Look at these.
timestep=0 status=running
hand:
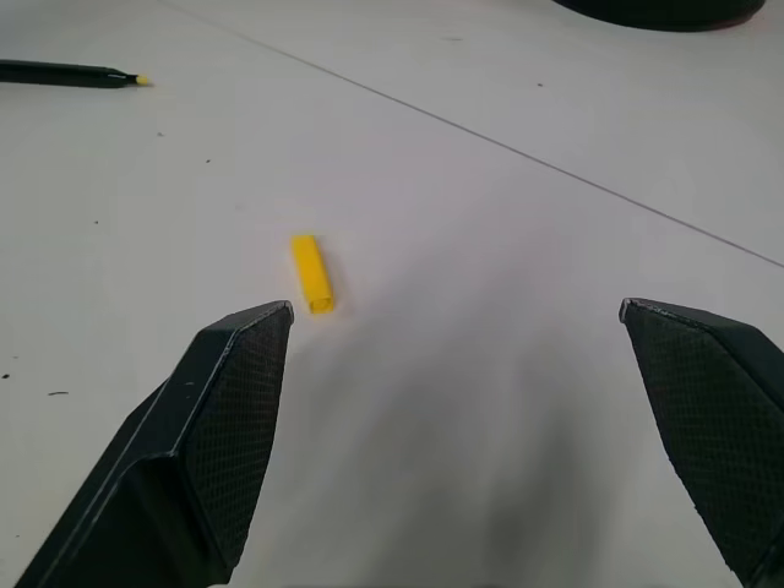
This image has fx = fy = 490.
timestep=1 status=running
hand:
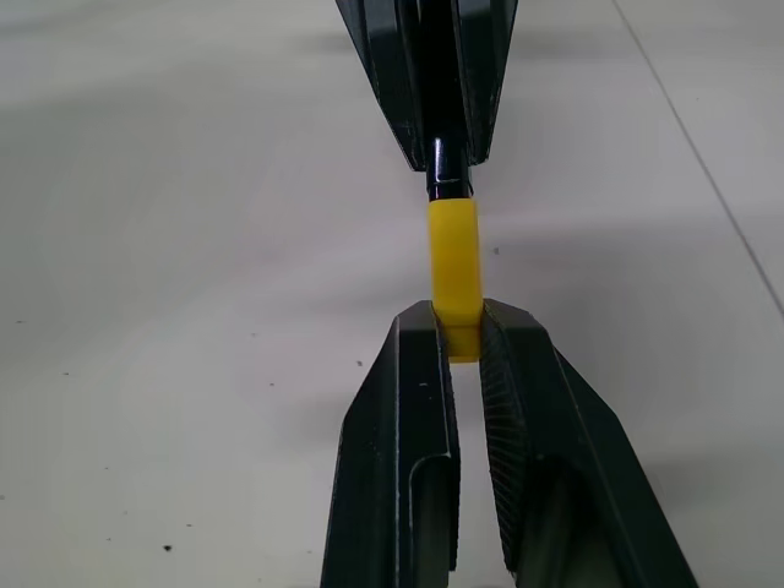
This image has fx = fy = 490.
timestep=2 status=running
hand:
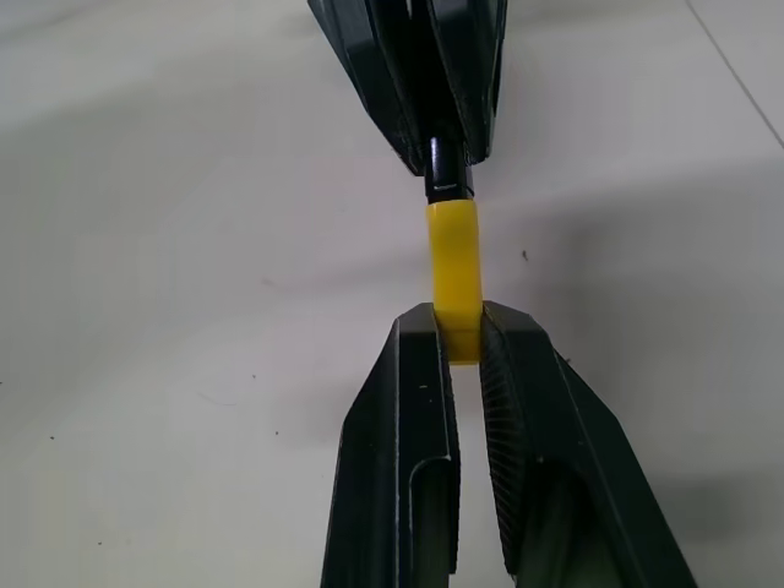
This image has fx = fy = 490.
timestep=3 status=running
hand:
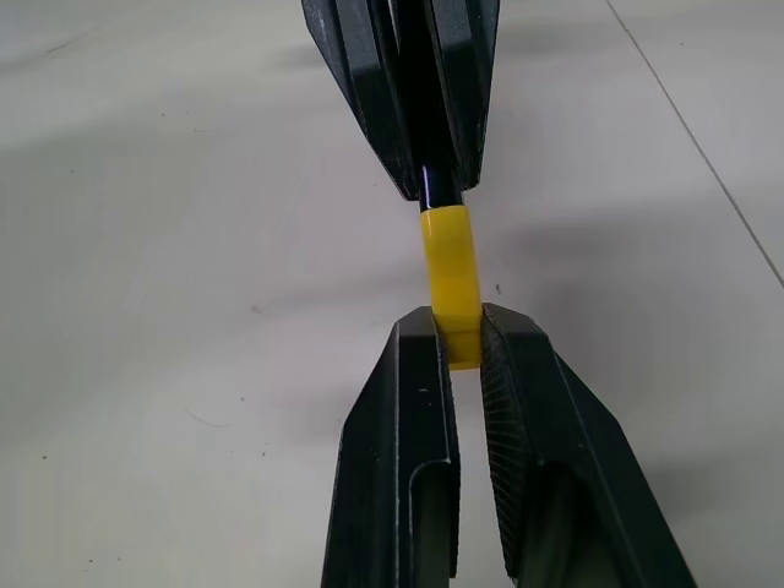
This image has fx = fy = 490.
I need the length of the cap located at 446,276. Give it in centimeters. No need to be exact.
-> 3 cm.
